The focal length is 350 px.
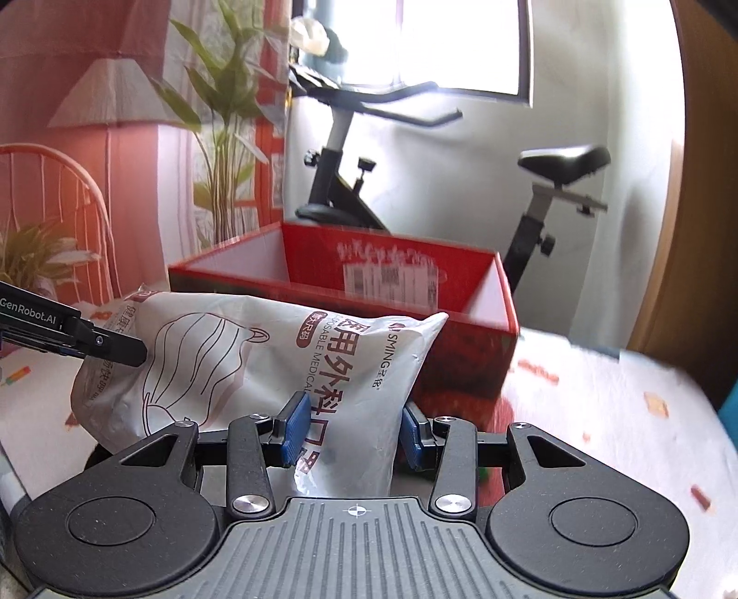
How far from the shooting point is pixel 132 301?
206 mm

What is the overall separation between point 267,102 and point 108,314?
0.605m

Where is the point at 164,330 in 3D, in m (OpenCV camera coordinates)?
(-0.119, 0.005, 0.191)

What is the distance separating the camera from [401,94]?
57.5 centimetres

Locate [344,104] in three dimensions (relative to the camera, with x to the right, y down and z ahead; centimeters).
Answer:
(-2.9, -57.0, 77.3)

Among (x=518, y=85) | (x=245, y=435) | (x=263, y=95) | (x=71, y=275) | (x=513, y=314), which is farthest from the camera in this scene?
(x=518, y=85)

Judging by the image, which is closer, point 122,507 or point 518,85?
point 122,507

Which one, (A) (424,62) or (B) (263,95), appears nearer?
(B) (263,95)

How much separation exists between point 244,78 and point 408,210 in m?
0.713

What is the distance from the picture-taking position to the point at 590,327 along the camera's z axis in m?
0.806

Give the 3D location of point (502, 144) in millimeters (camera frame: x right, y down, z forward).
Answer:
(467, -564, 919)

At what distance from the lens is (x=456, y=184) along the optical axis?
1.035 metres

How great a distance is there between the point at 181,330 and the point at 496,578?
20.0 cm

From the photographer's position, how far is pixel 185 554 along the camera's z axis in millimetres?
44

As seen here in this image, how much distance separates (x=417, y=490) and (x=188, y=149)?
684 mm

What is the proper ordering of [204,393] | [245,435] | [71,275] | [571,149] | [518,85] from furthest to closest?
[518,85], [571,149], [71,275], [204,393], [245,435]

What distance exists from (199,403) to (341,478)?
3.47 inches

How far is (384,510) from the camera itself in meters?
0.061

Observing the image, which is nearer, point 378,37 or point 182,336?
point 182,336

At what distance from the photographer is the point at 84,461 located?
0.214 meters

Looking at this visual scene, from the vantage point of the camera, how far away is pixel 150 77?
406 millimetres

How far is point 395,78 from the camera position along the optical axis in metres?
1.072

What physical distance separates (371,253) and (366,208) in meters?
0.534
